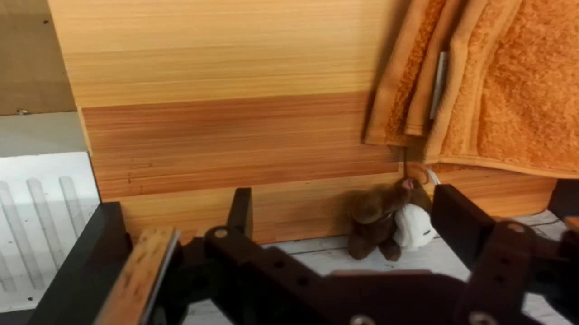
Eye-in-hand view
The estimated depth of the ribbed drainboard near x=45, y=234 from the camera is 21.4 cm.
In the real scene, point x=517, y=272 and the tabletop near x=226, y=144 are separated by 16.0 cm, point to point.
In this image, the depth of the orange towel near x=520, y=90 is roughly 20.1 cm.
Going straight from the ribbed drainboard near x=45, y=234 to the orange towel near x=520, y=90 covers 31.1 cm.
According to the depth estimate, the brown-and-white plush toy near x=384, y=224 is 20.6 cm from the camera.
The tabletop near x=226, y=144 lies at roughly 20.6 cm from the camera.
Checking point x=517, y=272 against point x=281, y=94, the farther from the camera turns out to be point x=281, y=94.
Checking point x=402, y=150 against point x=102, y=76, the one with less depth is point x=102, y=76.
